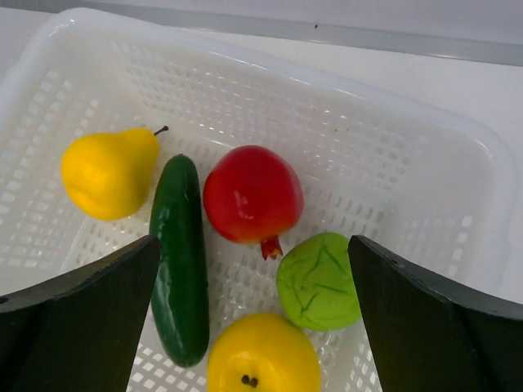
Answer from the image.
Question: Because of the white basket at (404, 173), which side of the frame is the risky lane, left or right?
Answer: right

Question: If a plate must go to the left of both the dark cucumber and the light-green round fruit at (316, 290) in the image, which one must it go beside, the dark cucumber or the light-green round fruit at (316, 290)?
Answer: the dark cucumber

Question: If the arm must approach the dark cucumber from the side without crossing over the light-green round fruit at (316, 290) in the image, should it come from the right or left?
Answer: left

